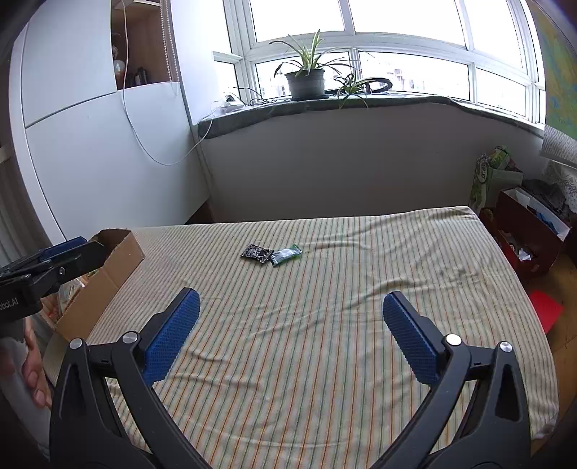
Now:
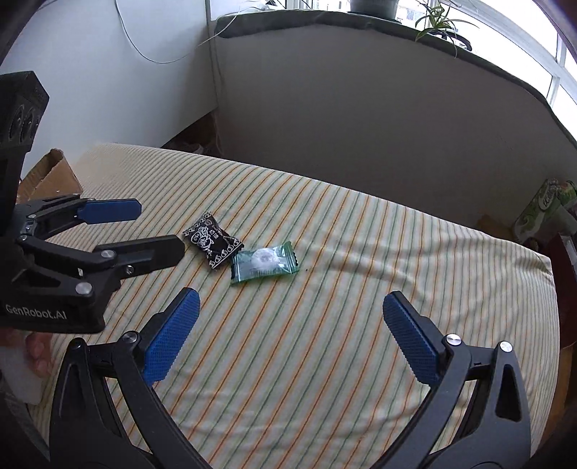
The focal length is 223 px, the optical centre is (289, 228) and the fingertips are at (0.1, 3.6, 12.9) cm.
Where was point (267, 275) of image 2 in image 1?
[289, 257]
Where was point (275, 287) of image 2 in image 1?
[293, 261]
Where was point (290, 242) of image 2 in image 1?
[295, 244]
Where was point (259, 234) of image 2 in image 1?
[279, 245]
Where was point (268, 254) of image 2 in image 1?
[287, 250]
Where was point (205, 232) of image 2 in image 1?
[253, 250]
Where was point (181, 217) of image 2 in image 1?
[235, 250]
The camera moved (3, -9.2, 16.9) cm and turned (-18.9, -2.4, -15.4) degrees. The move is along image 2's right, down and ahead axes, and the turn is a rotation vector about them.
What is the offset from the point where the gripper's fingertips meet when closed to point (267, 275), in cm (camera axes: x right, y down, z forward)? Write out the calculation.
Match in image 1: (289, 257)
Lens distortion: small
With the camera's turn undone = (289, 257) rotated by (18.9, 2.4, 15.4) degrees = (301, 184)
Parallax in y = 184 - 275 = -91 px
Pixels from centre = 184 - 228 = -44 px
Depth = (focal length × move down - pixels from centre × move ahead) / parallax = (223 × (-9.2) - (-44) × 16.9) / (-91) = (-2051.6 - (-743.6)) / (-91) = -1308 / (-91) = 14.4 cm
Right of the camera = (x - centre x) × depth / focal length = (267 - 289) × 14.4 / 223 = -1.4 cm
Down from the camera = (y - centre y) × depth / focal length = (275 - 228) × 14.4 / 223 = 3.0 cm
From the fingertips = (right, down, depth) - fingertips = (-1.4, 3.0, 14.4) - (0.1, 3.6, 12.9) = (-1.5, -0.6, 1.5) cm
Would closing now pinch that exact spot? no
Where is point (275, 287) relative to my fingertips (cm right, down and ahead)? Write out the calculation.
Match in image 1: (293, 261)
Lens distortion: small
With the camera's turn undone = (293, 261) rotated by (18.9, 2.4, 15.4) degrees = (303, 189)
Parallax in y = 189 - 287 = -98 px
Pixels from centre = 189 - 228 = -39 px
Depth = (focal length × move down - pixels from centre × move ahead) / parallax = (223 × (-9.2) - (-39) × 16.9) / (-98) = (-2051.6 - (-659.1)) / (-98) = -1392.5 / (-98) = 14.2 cm
Right of the camera = (x - centre x) × depth / focal length = (275 - 289) × 14.2 / 223 = -0.9 cm
Down from the camera = (y - centre y) × depth / focal length = (287 - 228) × 14.2 / 223 = 3.8 cm
From the fingertips = (right, down, depth) - fingertips = (-0.9, 3.8, 14.2) - (0.1, 3.6, 12.9) = (-1.0, 0.2, 1.3) cm
Would closing now pinch that exact spot? maybe
